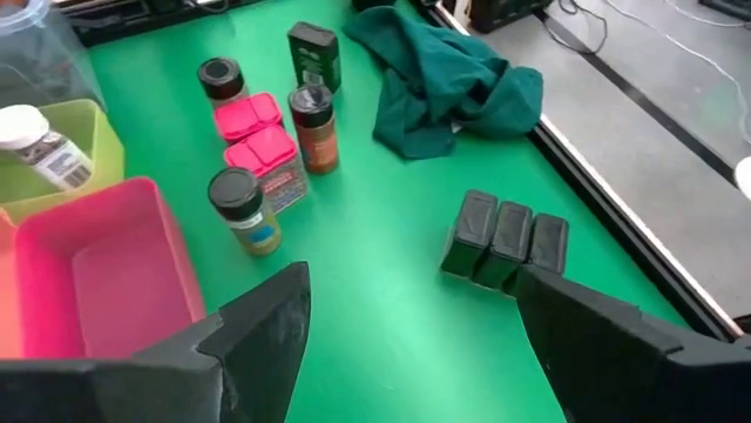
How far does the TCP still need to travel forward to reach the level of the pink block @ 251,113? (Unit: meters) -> 0.316 meters
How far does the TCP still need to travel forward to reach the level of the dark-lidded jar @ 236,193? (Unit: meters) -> 0.216 meters
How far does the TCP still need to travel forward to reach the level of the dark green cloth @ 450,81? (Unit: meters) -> 0.390 meters
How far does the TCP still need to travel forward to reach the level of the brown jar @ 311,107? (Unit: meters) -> 0.293 meters
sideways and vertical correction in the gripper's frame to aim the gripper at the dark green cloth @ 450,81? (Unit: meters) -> right by 0.073 meters; up by 0.044 meters
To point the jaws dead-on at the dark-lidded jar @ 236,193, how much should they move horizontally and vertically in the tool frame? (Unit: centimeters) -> left by 13.5 centimeters; down by 4.2 centimeters
